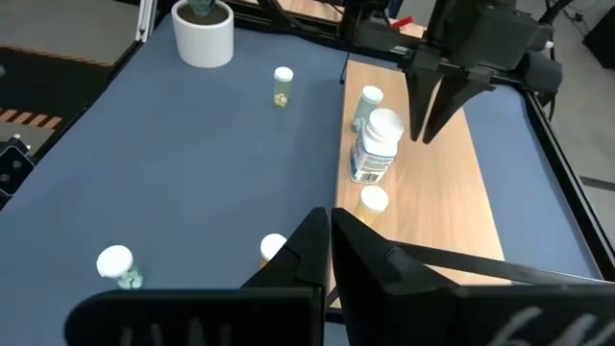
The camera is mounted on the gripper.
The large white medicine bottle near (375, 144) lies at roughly 328 mm from the camera.
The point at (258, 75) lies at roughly 539 mm from the camera.
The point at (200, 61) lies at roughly 518 mm from the camera.
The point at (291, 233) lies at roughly 373 mm from the camera.
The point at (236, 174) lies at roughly 410 mm from the camera.
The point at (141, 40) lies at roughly 543 mm from the camera.
